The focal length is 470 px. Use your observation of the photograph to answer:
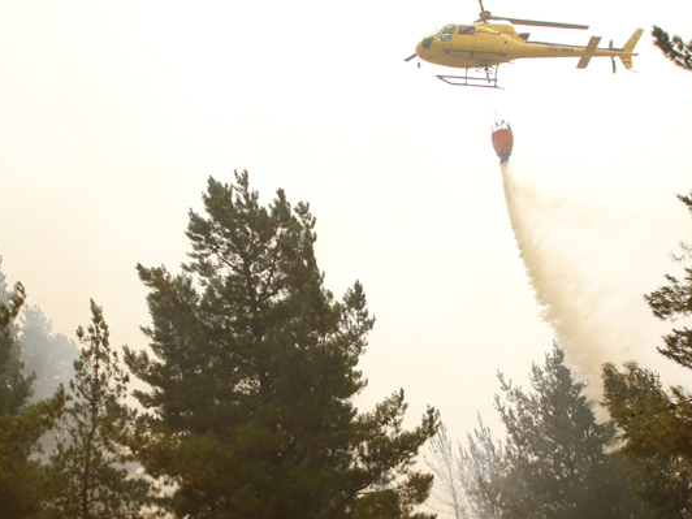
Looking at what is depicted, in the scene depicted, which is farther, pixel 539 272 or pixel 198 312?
pixel 539 272

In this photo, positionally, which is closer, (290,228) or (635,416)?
(635,416)

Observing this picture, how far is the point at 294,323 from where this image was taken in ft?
36.5

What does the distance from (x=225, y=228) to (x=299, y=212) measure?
232 cm

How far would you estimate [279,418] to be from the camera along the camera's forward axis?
10.4 metres

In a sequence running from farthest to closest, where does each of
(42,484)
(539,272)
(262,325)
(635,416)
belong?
1. (539,272)
2. (262,325)
3. (42,484)
4. (635,416)

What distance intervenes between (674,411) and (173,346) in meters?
11.5

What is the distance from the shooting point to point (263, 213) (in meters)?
13.4

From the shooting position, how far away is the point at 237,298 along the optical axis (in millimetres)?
12846

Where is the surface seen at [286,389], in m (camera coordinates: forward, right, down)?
(11.08, -1.39, 3.05)

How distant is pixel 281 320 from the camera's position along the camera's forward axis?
1268 cm

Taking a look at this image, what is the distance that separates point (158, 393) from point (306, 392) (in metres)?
4.25

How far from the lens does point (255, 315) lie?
488 inches

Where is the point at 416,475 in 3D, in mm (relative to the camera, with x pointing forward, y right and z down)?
(11043, 1663, 5073)

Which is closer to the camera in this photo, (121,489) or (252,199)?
(121,489)

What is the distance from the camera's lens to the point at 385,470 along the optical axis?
11155 millimetres

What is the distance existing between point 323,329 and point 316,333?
24 cm

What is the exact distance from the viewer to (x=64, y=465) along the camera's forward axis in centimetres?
987

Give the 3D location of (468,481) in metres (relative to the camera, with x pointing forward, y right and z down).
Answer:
(51.64, 13.52, 24.48)

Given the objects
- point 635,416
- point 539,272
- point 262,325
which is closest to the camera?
point 635,416

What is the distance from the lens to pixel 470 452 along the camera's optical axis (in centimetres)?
5575

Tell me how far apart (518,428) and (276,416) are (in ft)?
66.4

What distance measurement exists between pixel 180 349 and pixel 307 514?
5.67m
